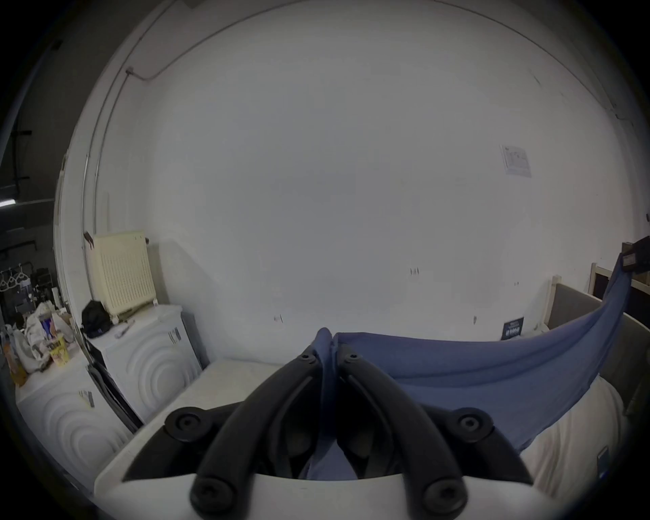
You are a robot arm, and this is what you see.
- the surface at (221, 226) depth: 35 inches
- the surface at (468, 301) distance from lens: 29 inches
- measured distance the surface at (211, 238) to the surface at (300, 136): 27 inches
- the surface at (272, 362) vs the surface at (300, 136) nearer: The surface at (300, 136)
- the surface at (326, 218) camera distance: 31 inches
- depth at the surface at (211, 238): 36 inches
